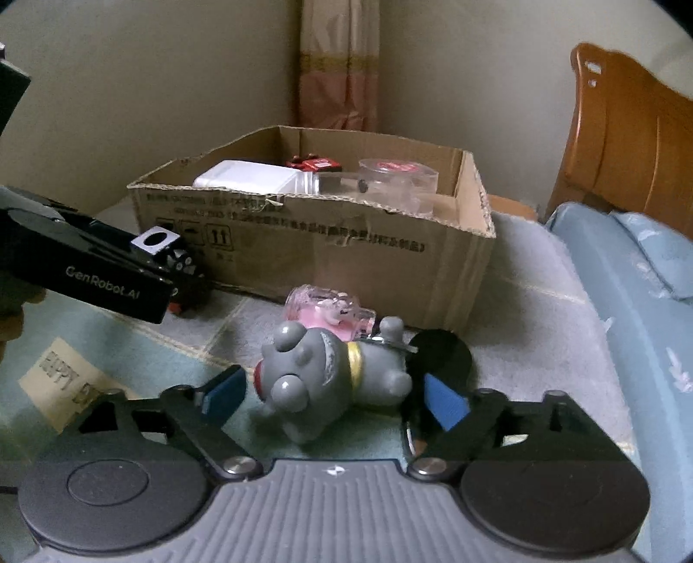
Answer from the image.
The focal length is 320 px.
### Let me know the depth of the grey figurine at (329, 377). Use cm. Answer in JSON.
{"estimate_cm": 13.3}

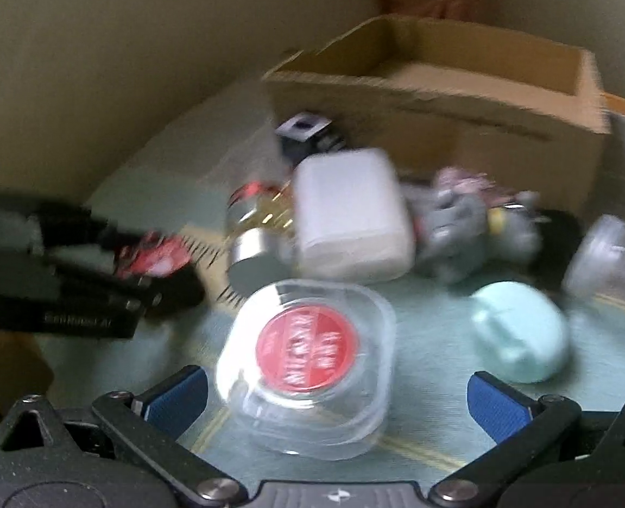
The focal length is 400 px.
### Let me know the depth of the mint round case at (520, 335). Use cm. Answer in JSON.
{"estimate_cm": 17.2}

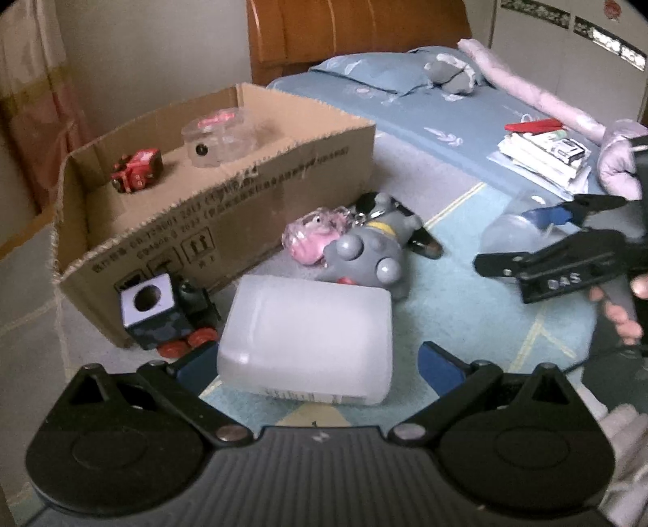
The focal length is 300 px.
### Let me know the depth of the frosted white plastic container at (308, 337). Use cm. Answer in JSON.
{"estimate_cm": 13.5}

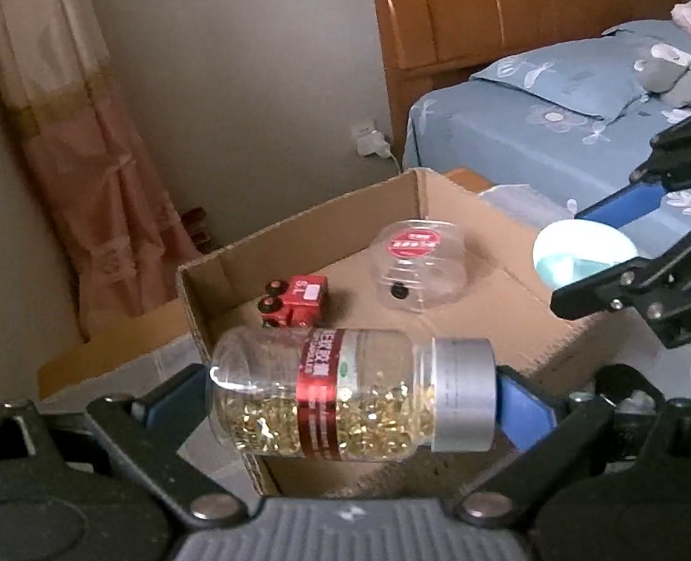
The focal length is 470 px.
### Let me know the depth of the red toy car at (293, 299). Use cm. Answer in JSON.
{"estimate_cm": 36.1}

